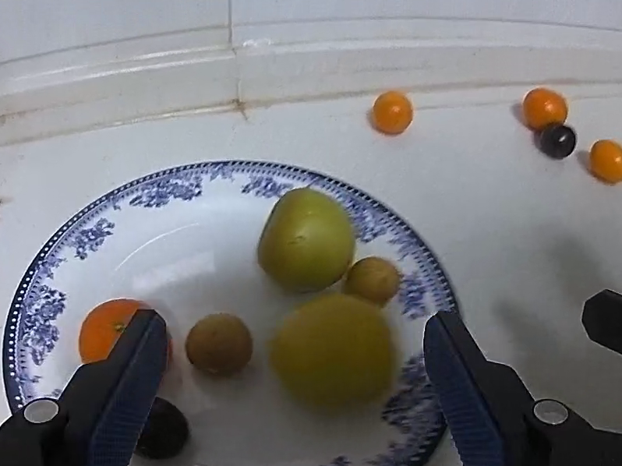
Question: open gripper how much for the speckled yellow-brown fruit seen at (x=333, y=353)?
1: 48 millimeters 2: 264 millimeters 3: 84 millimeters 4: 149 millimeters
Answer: 1

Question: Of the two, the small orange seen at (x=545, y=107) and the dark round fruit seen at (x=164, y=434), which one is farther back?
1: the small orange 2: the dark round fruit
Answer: 1

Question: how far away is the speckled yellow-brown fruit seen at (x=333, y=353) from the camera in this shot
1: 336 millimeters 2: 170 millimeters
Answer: 2

